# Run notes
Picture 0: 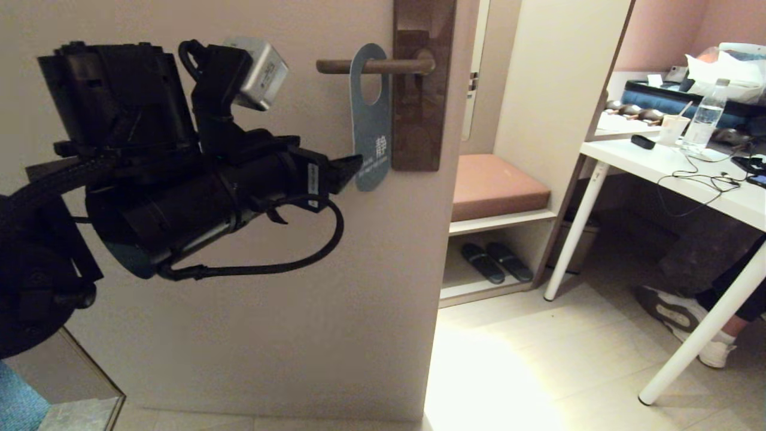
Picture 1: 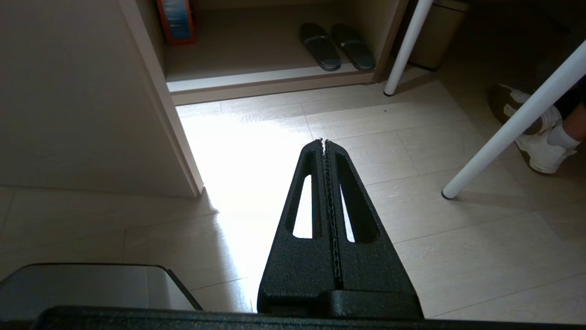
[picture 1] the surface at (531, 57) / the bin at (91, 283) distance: 180.0 centimeters
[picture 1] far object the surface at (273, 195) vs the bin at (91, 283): The surface at (273, 195)
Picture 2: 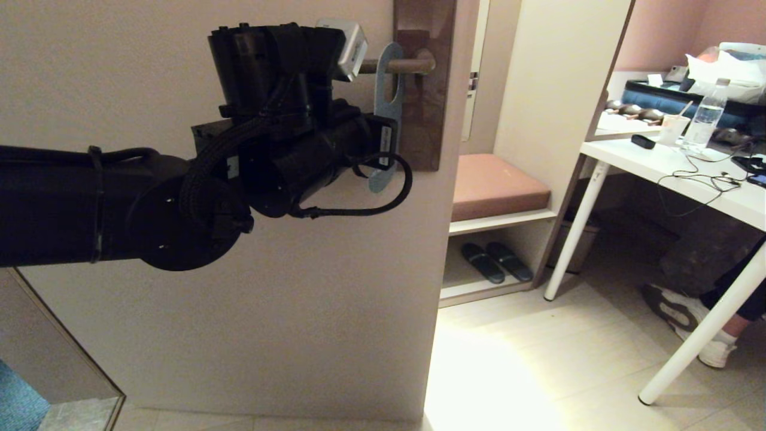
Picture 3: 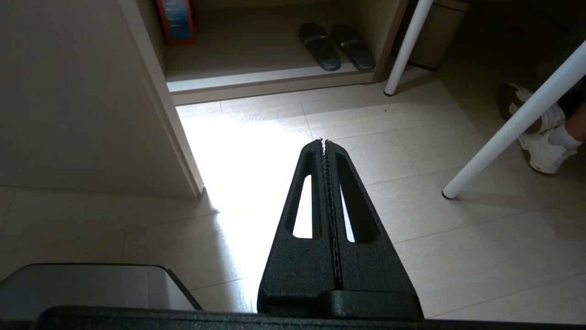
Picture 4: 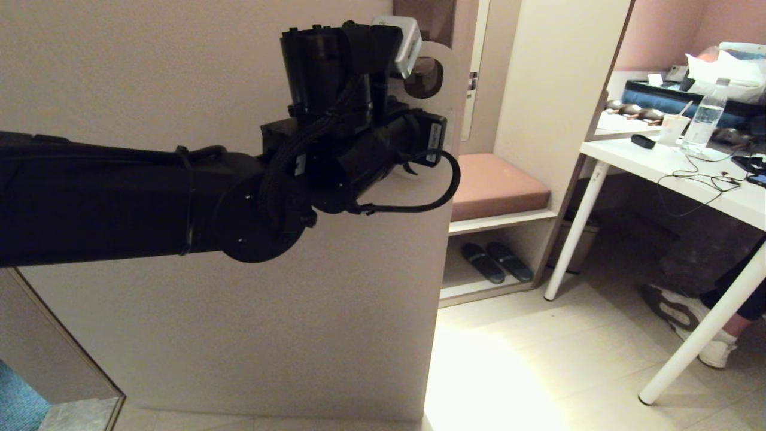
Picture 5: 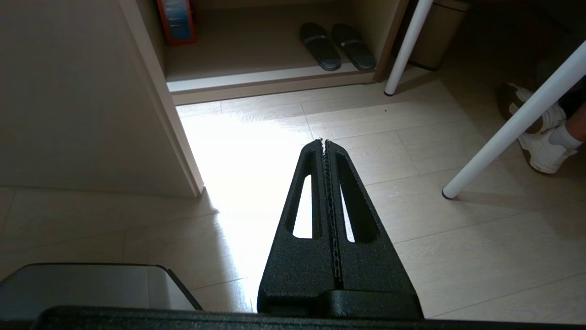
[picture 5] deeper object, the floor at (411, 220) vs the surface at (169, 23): The surface at (169, 23)
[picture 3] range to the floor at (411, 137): 104.7 centimeters
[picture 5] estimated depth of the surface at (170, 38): 111.2 centimeters
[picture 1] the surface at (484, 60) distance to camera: 129.4 centimeters
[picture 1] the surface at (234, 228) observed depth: 83.8 centimeters
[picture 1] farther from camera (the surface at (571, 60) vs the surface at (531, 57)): The surface at (531, 57)
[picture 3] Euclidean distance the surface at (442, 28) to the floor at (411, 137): 46.2 centimeters
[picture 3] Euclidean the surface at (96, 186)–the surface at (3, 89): 34.4 centimeters
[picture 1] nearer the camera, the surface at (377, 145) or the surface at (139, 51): The surface at (139, 51)
